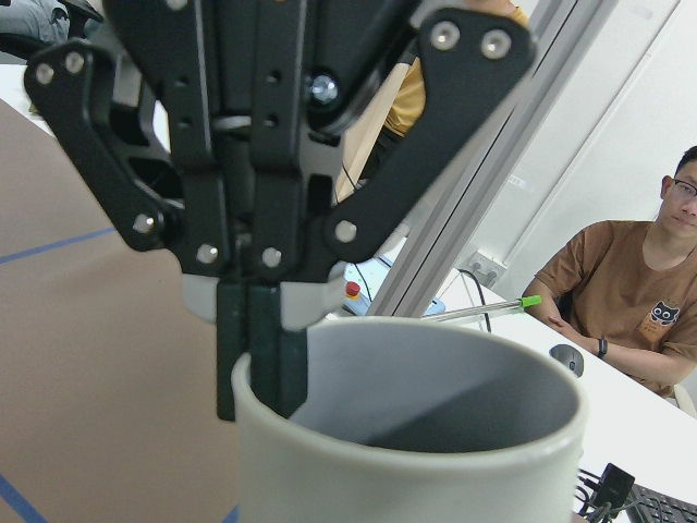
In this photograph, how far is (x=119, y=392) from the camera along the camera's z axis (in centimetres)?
50.5

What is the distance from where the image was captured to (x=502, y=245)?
2.515m

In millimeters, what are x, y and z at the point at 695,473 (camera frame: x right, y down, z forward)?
(689, 426, 993)

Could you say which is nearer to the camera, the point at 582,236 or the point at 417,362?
the point at 417,362

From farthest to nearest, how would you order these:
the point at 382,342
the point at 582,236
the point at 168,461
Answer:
the point at 582,236, the point at 168,461, the point at 382,342

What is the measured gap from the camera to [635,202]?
221.3cm

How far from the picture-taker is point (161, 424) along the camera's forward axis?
49.5 centimetres

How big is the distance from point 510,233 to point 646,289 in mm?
1063

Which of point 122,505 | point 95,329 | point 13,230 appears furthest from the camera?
point 13,230

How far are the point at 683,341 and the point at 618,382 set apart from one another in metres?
0.372

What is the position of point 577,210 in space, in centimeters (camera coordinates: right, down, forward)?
(105.8, -22.6, 232.2)

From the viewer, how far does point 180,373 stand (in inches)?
21.90

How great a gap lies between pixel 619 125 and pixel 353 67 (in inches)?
94.80

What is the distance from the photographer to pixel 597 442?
944 millimetres

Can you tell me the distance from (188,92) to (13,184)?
0.742m

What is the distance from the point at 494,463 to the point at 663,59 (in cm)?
243.6

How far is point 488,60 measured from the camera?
0.096 meters

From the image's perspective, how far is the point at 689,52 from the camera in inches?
77.57

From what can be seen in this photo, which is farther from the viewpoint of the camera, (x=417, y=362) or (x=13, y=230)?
(x=13, y=230)

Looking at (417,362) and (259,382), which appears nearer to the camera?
(259,382)

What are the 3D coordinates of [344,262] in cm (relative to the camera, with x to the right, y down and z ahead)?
(-0.1, 0.1, 11.7)

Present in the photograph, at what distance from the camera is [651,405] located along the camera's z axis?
3.780ft

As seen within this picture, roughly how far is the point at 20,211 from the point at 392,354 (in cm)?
68.5
